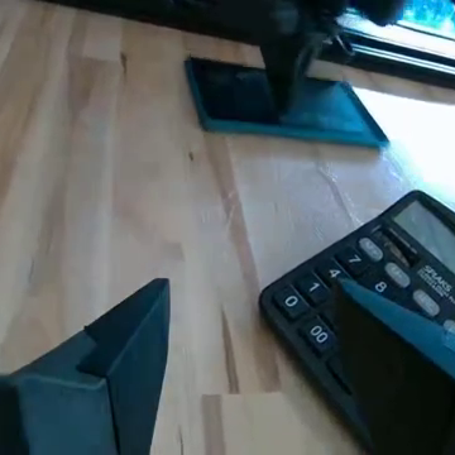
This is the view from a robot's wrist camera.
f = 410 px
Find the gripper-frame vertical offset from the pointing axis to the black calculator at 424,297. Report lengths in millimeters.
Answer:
It's 65 mm down in the gripper's frame.
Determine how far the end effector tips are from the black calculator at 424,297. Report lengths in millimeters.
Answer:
167 mm away.
